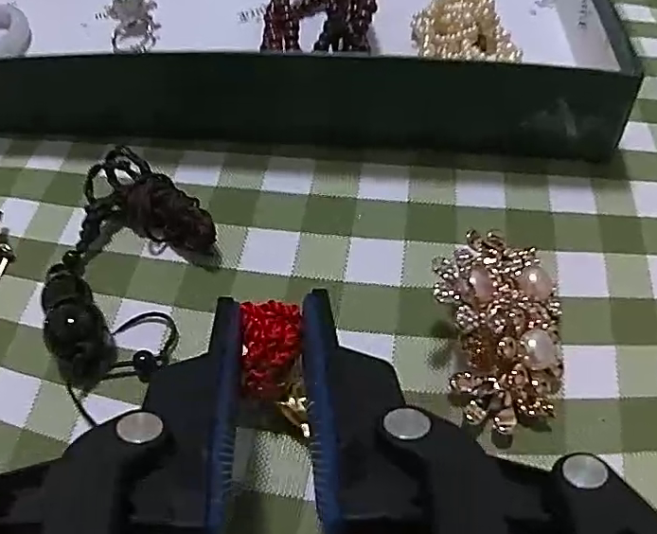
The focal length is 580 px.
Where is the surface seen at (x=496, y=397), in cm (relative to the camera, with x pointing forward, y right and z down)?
(12.4, 3.7, 3.0)

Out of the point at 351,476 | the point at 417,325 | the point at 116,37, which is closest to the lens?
the point at 351,476

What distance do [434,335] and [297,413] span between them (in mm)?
39

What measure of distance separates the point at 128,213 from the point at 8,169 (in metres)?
0.062

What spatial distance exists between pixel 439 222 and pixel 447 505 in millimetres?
106

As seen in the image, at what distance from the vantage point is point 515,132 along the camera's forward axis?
6.50 inches

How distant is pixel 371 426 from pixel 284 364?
42 millimetres

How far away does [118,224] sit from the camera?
0.545ft

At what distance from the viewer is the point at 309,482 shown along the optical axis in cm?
12.2

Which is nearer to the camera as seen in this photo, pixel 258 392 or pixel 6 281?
pixel 258 392

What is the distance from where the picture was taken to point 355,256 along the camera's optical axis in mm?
156

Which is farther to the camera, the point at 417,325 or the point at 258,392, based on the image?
the point at 417,325

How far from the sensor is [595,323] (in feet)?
0.460

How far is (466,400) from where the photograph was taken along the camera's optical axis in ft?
0.428

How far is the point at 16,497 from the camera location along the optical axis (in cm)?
6.7

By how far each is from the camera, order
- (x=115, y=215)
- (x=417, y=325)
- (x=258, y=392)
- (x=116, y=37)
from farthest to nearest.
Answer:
(x=116, y=37) > (x=115, y=215) > (x=417, y=325) > (x=258, y=392)

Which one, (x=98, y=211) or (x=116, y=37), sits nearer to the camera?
(x=98, y=211)

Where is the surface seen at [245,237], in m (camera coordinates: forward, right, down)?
(0.162, -0.023, -0.008)

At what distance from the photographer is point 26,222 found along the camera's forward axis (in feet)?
0.550

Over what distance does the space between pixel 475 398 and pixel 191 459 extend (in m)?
0.074

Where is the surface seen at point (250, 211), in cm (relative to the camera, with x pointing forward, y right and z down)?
(16.7, -2.3, -1.6)

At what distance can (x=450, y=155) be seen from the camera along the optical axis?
0.176 m

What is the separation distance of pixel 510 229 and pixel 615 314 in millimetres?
39
